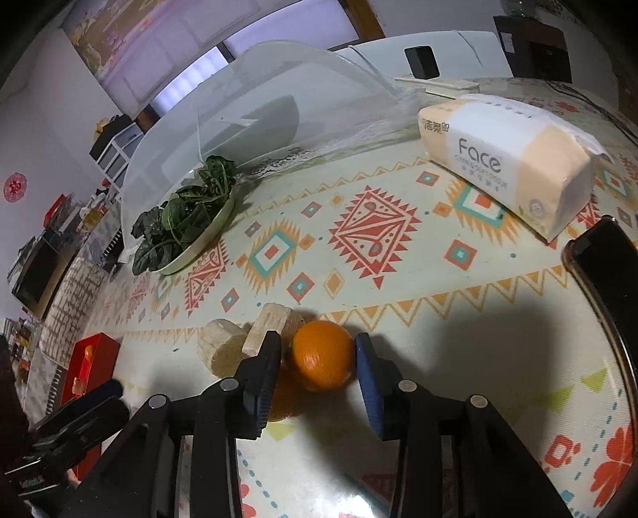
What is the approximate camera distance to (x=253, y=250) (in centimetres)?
22.9

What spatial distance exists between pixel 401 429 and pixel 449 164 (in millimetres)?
187

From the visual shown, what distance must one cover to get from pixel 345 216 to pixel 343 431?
15.8cm

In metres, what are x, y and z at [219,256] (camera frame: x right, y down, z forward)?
(-0.104, -0.021, 0.254)

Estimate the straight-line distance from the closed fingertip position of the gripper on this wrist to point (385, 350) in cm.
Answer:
3.7

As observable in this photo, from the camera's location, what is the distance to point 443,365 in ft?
0.338

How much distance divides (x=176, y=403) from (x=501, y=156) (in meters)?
0.200

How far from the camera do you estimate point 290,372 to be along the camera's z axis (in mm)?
113

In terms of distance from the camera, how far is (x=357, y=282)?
15.5cm

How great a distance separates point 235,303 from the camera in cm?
19.7

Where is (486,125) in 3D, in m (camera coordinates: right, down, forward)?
(0.111, -0.097, 0.107)

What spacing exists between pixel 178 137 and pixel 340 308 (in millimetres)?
457

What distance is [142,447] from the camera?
46 millimetres

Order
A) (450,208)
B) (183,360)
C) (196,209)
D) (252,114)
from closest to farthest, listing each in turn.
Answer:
(450,208) → (183,360) → (196,209) → (252,114)

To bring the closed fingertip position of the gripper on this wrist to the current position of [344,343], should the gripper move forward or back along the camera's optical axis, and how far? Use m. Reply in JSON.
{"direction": "back", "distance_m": 0.018}

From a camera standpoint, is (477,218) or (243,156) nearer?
(477,218)

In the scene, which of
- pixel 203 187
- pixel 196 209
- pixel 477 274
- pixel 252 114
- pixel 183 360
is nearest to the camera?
pixel 477 274

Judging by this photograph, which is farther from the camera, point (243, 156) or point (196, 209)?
point (243, 156)

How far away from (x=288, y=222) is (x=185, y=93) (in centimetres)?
157.1

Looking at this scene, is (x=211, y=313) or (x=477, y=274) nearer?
(x=477, y=274)

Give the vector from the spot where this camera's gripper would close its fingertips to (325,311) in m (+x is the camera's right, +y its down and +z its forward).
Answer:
(0.006, -0.014, 0.024)

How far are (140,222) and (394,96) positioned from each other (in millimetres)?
407

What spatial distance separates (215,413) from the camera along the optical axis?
6.2 centimetres

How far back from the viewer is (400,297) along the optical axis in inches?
5.33

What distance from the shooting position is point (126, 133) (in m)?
0.956

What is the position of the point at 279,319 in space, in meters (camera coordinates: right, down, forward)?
(-0.020, 0.024, 0.134)

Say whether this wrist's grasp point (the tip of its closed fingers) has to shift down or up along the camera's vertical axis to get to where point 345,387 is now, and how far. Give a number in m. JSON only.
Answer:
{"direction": "down", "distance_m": 0.023}
